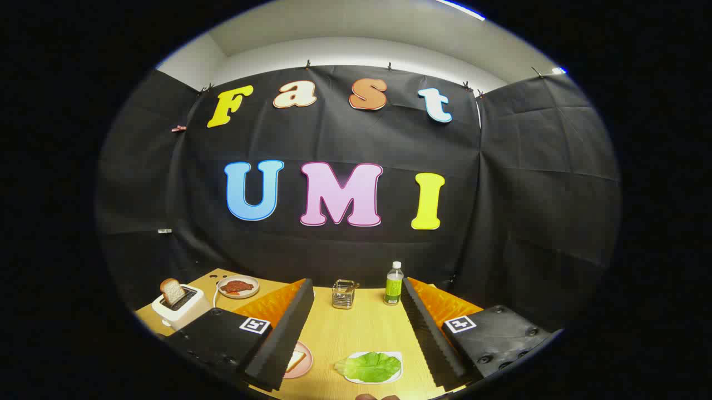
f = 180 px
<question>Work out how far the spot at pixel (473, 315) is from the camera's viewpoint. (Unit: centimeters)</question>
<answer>About 6.4 cm.</answer>
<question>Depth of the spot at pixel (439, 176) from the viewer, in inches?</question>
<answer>About 33.7 in.</answer>
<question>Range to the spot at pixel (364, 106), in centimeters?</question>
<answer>About 80.6 cm.</answer>
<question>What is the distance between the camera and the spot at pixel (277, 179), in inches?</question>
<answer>About 30.3 in.</answer>
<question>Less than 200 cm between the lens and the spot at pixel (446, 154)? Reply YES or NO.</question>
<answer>YES.</answer>
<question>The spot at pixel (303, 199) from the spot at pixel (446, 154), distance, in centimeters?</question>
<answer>About 76.7 cm.</answer>
